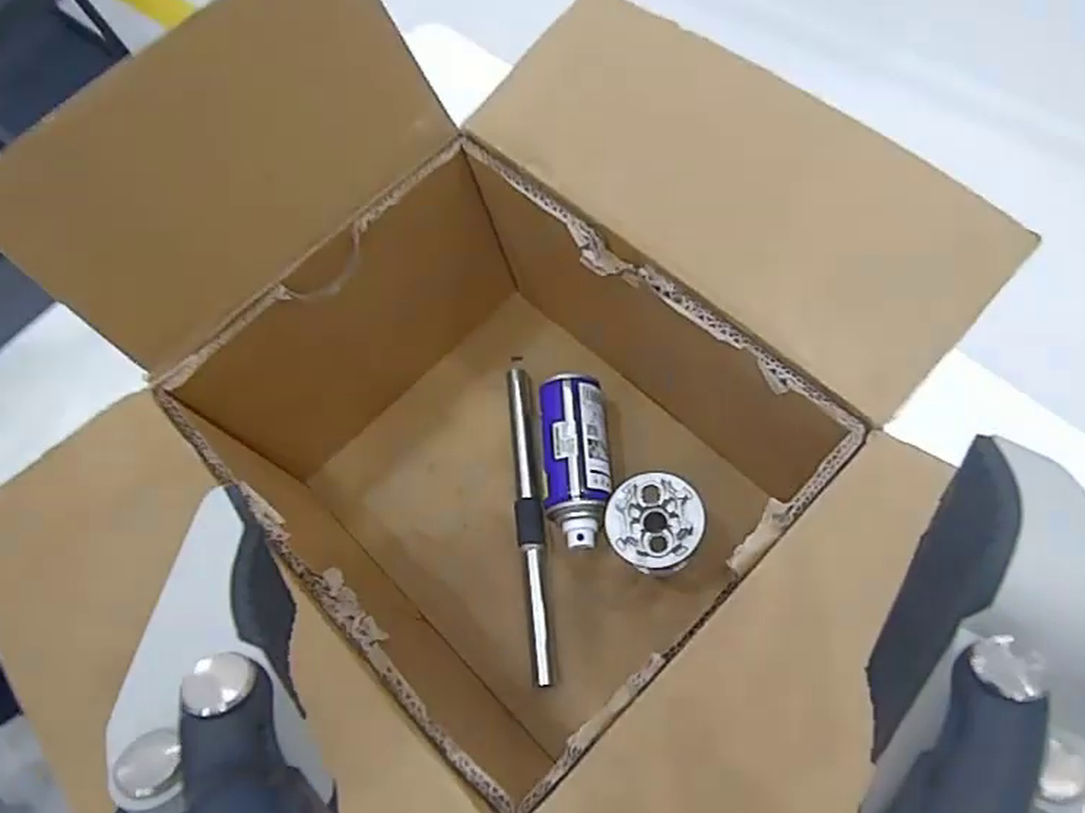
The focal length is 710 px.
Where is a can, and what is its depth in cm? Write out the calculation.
Position in the image: (574, 445)
Edge pixels: (569, 373), (582, 550)
Size in the image = sqrt((582 - 569)**2 + (550 - 373)**2) = 177 px
Real size ~ 11.3 cm
Distance = focal length * real size / size in the image = 710 * 11.3 / 177 = 45.3 cm
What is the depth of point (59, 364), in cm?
57.8
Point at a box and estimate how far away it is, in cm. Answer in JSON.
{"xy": [321, 269], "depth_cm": 41.0}
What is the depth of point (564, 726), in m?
0.424
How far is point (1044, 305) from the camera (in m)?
1.194
